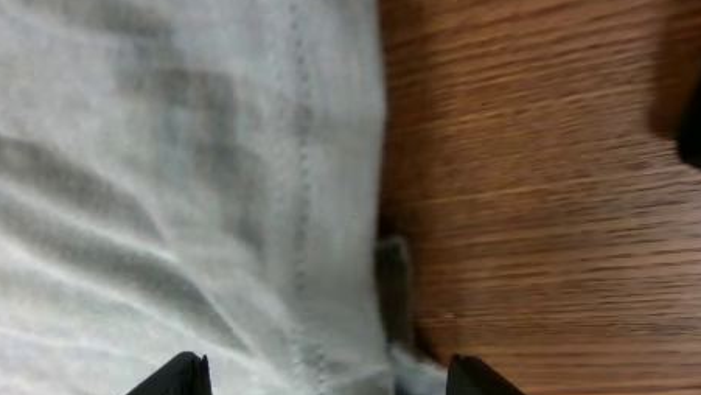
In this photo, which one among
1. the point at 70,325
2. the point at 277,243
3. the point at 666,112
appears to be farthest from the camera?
the point at 70,325

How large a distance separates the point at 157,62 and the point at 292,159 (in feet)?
0.12

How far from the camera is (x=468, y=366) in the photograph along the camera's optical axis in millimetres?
88

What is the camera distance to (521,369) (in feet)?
0.39

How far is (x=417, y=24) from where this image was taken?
9.1 centimetres

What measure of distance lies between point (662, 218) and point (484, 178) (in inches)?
1.33

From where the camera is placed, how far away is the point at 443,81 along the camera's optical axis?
0.09m

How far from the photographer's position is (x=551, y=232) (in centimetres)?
10.3

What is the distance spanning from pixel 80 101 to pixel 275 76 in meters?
0.05

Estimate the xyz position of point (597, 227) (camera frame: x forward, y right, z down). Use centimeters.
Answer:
(10.0, 4.8, 0.6)

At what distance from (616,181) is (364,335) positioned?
0.216 ft

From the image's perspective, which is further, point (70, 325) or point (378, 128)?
point (70, 325)

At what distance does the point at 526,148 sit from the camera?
9.6 centimetres

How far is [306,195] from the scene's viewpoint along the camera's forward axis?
0.11 m

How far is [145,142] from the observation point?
11.6 centimetres

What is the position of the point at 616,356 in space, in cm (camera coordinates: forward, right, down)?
(11.2, 5.8, 3.5)

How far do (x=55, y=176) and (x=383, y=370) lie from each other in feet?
0.32

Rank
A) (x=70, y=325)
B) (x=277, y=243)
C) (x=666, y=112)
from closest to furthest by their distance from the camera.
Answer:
(x=666, y=112) → (x=277, y=243) → (x=70, y=325)

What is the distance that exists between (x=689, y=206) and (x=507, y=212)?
32 mm

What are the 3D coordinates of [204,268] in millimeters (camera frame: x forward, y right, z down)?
(127, -37, 18)

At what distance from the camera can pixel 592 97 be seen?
3.55 inches

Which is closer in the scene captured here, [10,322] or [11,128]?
[11,128]
